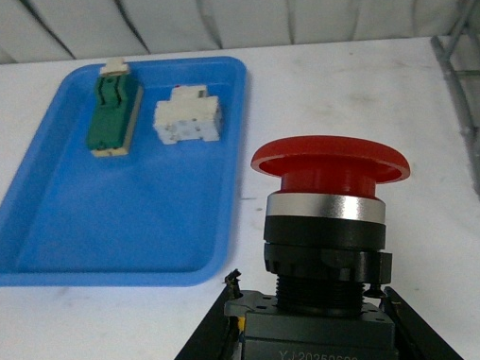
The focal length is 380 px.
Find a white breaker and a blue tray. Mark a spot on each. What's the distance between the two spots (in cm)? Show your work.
White breaker: pixel (190, 116), depth ≈ 46.4 cm
Blue tray: pixel (137, 218), depth ≈ 42.9 cm
Offset across the image ≈ 13.5 cm
Depth offset = 46.4 - 42.9 = 3.5 cm
Straight-line distance = sqrt(offset across the image^2 + depth offset^2) = sqrt(13.5^2 + 3.5^2) = 13.9 cm
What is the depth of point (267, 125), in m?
0.49
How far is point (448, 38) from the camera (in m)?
0.52
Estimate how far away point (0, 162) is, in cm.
49.2
